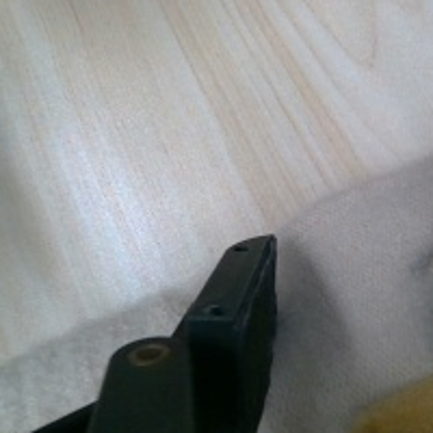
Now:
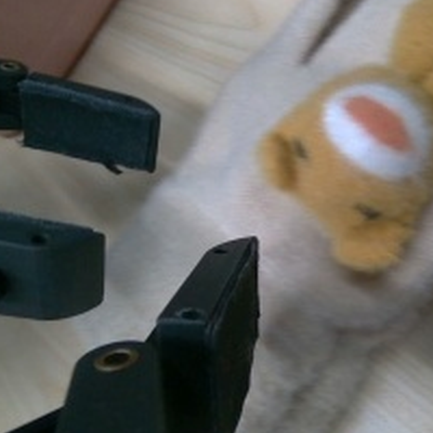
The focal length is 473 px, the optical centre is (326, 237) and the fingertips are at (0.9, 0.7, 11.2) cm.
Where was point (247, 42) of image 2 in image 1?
[353, 86]
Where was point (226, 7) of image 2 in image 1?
[346, 6]
